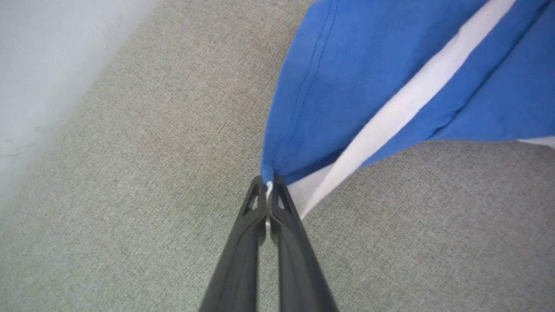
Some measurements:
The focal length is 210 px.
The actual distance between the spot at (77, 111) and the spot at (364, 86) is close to 26 centimeters.
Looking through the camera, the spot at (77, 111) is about 20 centimeters away.
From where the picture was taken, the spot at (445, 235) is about 13 centimeters away.
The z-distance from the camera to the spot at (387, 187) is 14 centimeters.
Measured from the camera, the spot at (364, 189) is 14 centimeters away.
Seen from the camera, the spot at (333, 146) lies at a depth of 13 centimeters.
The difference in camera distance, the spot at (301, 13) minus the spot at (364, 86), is 3 centimeters.
